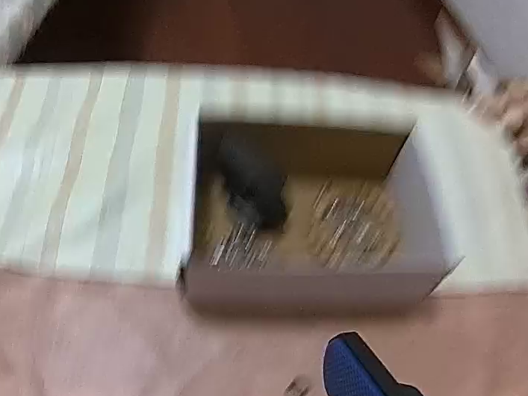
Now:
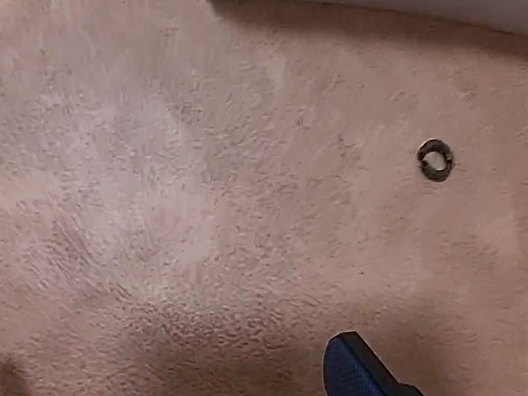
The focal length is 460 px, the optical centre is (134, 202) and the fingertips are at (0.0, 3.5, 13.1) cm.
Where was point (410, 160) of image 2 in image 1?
[282, 392]
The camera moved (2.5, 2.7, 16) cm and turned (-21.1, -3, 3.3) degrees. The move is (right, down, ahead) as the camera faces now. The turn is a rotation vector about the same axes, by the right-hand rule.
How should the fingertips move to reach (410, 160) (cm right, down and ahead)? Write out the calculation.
Same point in image 1: (282, 392)
Lens distortion: too large to triangulate
Depth by eye ≈ 13.1 cm
Right of the camera ≈ 9.0 cm
Down from the camera ≈ -1.4 cm
From the fingertips = (right, down, depth) - fingertips = (9.0, -1.4, 13.1) - (0.0, 3.5, 13.1) = (9.0, -4.9, 0.0) cm
Between the fingers? no
